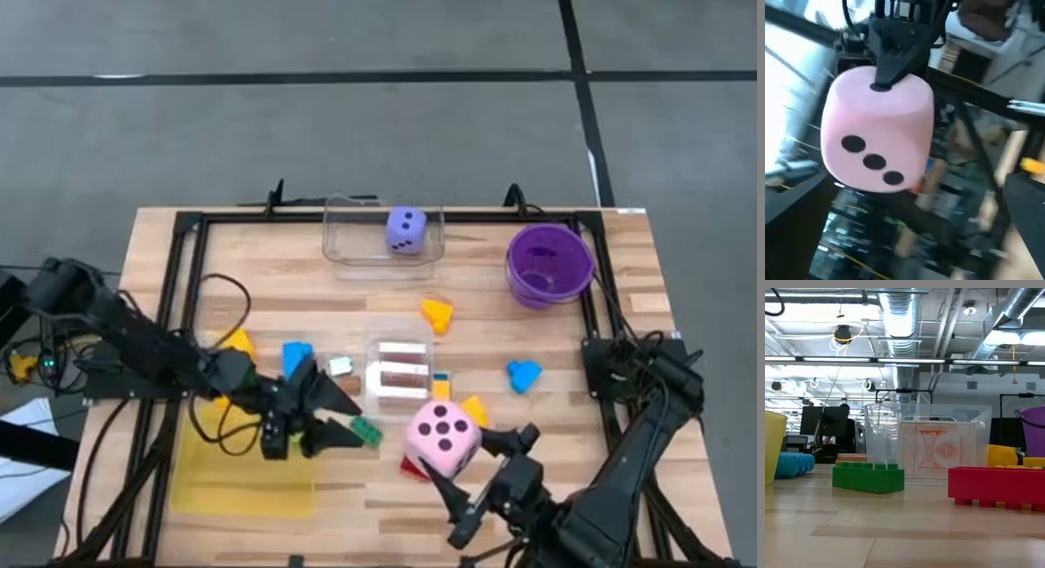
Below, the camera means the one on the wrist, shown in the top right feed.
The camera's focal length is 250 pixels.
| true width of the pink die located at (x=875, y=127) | 7.9 cm. |
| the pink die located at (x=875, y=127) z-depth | 17.0 cm. |
